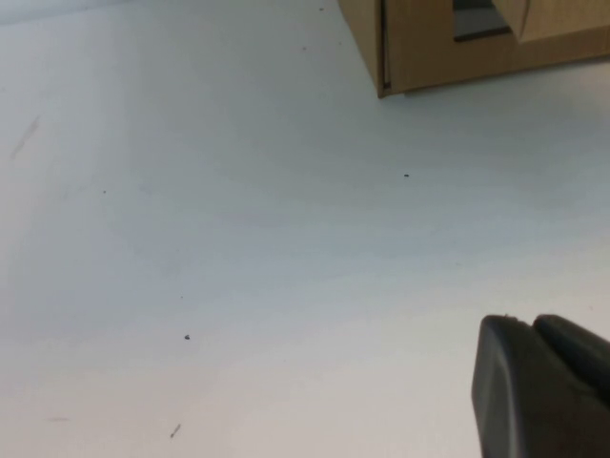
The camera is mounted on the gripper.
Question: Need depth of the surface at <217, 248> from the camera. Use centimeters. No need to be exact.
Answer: approx. 34 cm

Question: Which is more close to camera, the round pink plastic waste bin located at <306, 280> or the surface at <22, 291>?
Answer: I'd need a view that shows the round pink plastic waste bin, and this one doesn't.

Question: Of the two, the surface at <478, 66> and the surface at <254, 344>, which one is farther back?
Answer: the surface at <478, 66>

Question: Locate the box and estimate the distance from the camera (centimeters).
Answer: <448, 49>, 40 cm

